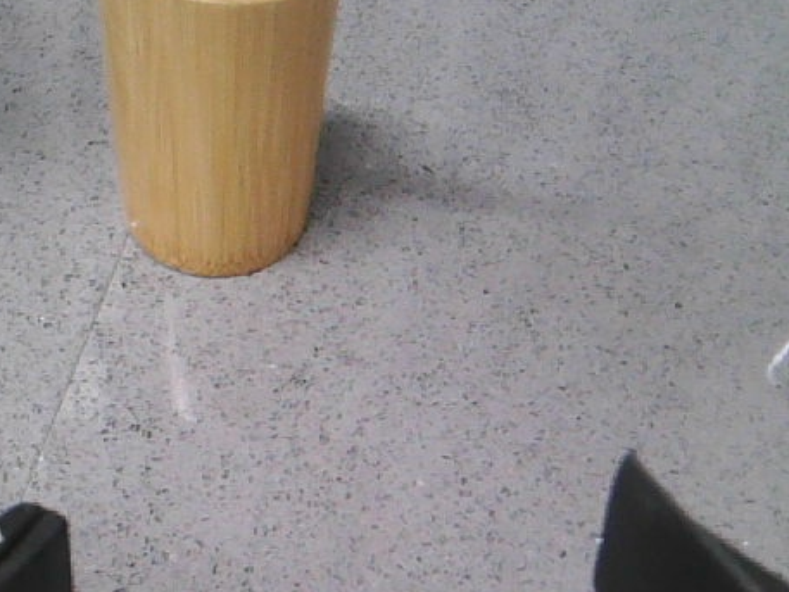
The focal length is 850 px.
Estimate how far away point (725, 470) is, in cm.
32.3
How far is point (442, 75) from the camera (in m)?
0.45
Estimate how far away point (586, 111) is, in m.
0.44
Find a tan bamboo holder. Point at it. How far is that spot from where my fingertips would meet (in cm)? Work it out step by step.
Where the fingertips would meet: pixel (335, 558), depth: about 11.7 cm
Tan bamboo holder: pixel (218, 56), depth: about 26.4 cm
Ahead = object depth - fingertip depth = 26.4 - 11.7 = 14.7 cm
Right of the fingertips: about -3.3 cm
Down from the fingertips: about -11.5 cm
Distance = sqrt(ahead^2 + right^2 + down^2) = sqrt(14.7^2 + (-3.3)^2 + (-11.5)^2) = 19.0 cm
